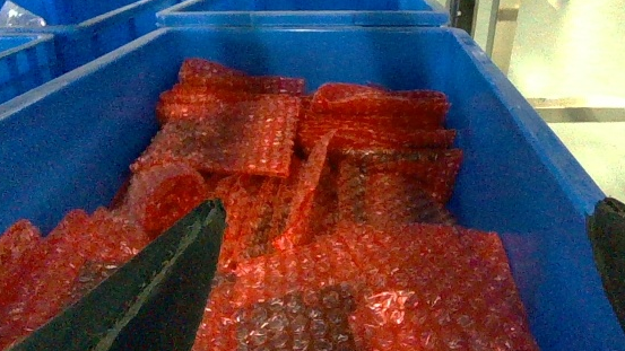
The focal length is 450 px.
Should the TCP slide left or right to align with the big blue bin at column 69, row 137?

Should be left.

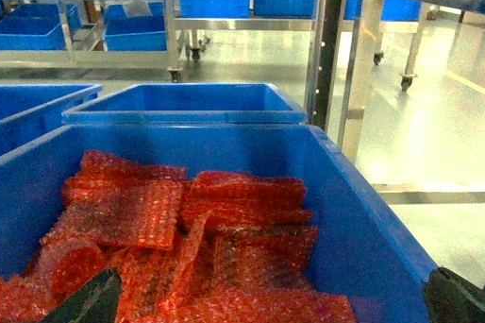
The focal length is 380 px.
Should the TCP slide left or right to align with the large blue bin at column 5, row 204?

Should be left.

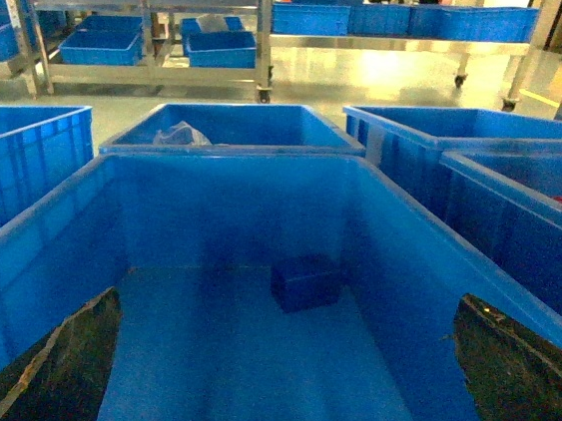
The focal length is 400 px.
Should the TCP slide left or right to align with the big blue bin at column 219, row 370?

Should be left.

